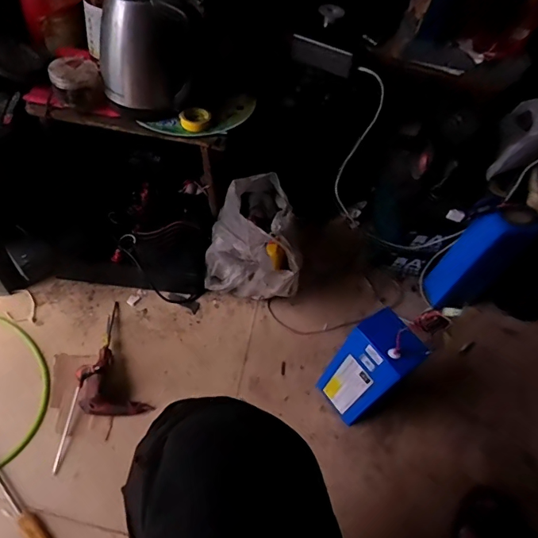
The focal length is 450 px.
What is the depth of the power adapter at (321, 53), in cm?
80.7
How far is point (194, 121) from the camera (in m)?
0.82
